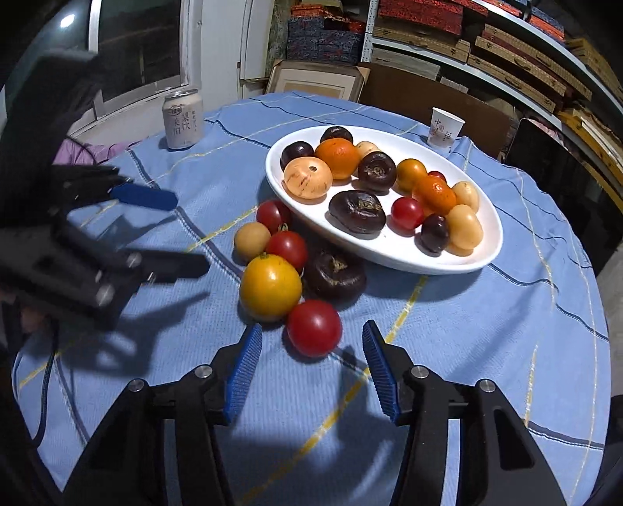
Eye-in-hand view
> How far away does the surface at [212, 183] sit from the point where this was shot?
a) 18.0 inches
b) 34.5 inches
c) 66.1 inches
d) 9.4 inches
d) 9.4 inches
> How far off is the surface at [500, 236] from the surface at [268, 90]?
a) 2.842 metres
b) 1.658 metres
b) 1.658 metres
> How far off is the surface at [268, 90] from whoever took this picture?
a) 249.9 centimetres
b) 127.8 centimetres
b) 127.8 centimetres
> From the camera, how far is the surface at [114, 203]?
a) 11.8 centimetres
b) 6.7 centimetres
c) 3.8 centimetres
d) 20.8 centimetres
d) 20.8 centimetres
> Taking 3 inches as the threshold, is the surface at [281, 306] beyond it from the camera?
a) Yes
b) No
a) Yes
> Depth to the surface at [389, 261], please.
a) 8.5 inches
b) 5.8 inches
b) 5.8 inches
